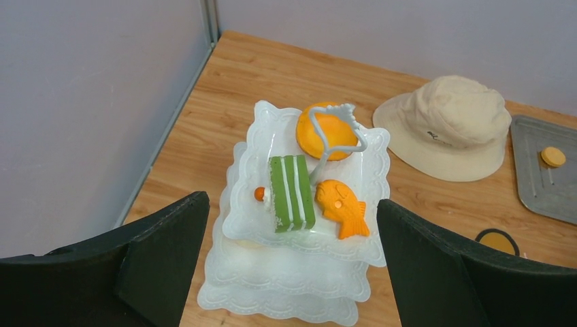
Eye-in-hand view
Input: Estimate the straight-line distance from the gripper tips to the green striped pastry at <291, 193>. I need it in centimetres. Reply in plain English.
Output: Looks like 10.1cm.
